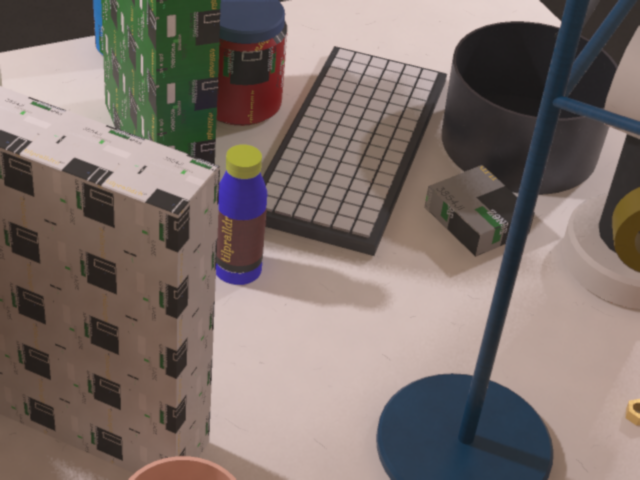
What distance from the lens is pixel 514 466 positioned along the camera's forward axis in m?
1.00

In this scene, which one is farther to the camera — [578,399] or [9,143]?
[578,399]

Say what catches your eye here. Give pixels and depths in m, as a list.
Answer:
- keyboard (350,149): 1.267 m
- bottle (241,217): 1.082 m

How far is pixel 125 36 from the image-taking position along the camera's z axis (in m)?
1.15

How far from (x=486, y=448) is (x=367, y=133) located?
0.40 metres

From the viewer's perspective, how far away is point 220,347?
1081 millimetres

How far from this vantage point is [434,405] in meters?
1.03

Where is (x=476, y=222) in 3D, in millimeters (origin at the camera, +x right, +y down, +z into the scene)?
(146, -16, 1183)

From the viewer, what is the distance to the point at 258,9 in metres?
1.26

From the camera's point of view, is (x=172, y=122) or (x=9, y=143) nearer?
(x=9, y=143)

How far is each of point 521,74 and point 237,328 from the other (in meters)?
0.47

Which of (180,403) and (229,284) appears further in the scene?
(229,284)

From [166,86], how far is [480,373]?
1.189ft

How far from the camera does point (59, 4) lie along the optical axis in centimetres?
314.0

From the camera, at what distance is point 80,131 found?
2.715ft

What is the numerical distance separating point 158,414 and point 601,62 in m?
0.64

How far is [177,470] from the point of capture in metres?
0.86

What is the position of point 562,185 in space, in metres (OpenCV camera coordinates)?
(0.242, -0.054, 1.266)
